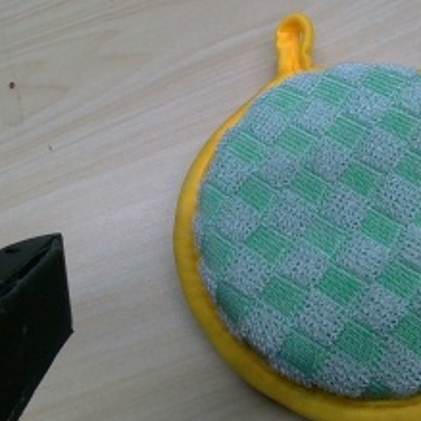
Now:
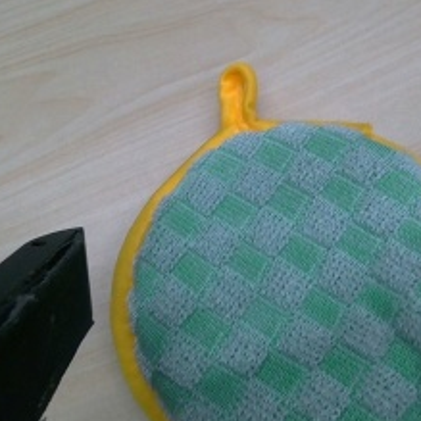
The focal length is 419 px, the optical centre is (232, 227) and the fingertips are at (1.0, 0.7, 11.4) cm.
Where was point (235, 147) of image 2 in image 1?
[295, 84]
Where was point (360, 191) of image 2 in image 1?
[416, 122]
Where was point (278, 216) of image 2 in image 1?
[337, 144]
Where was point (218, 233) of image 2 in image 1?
[279, 160]
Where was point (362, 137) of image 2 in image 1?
[418, 75]
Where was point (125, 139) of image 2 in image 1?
[185, 89]
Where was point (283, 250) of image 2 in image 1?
[342, 176]
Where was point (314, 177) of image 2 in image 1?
[371, 110]
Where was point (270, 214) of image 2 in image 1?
[329, 142]
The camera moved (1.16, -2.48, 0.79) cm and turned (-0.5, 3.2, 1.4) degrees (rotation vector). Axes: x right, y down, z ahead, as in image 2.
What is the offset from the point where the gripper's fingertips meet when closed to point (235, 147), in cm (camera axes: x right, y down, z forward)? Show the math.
Same point in image 1: (295, 84)
Lens distortion: small
Corrected for the turn = (295, 84) rotated by (0.5, -3.2, -1.4) degrees = (268, 80)
Disparity in y = 80 − 147 = -67 px
Pixels from centre = 80 − 227 = -147 px
Depth = (focal length × move down − pixels from centre × move ahead) ÷ disparity = (419 × (-2.48) − (-147) × 0.79) ÷ (-67) = (-1039.12 − (-116.13)) ÷ (-67) = -922.99 ÷ (-67) = 13.8 cm
Right of the camera = (x − centre x) × depth ÷ focal length = (235 − 232) × 13.8 ÷ 419 = 0.1 cm
Down from the camera = (y − centre y) × depth ÷ focal length = (147 − 227) × 13.8 ÷ 419 = -2.6 cm
From the fingertips = (right, down, depth) − fingertips = (0.1, -2.6, 13.8) − (1.0, 0.7, 11.4) = (-0.9, -3.3, 2.4) cm
Between the fingers? no
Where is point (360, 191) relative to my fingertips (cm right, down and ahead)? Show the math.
Same point in image 1: (416, 122)
Lens distortion: small
Corrected for the turn = (416, 122) rotated by (0.5, -3.2, -1.4) degrees = (387, 116)
Disparity in y = 116 − 191 = -75 px
Pixels from centre = 116 − 227 = -111 px
Depth = (focal length × move down − pixels from centre × move ahead) ÷ disparity = (419 × (-2.48) − (-111) × 0.79) ÷ (-75) = (-1039.12 − (-87.69)) ÷ (-75) = -951.43 ÷ (-75) = 12.7 cm
Right of the camera = (x − centre x) × depth ÷ focal length = (360 − 232) × 12.7 ÷ 419 = 3.9 cm
Down from the camera = (y − centre y) × depth ÷ focal length = (191 − 227) × 12.7 ÷ 419 = -1.1 cm
From the fingertips = (right, down, depth) − fingertips = (3.9, -1.1, 12.7) − (1.0, 0.7, 11.4) = (2.9, -1.8, 1.3) cm
Between the fingers? no
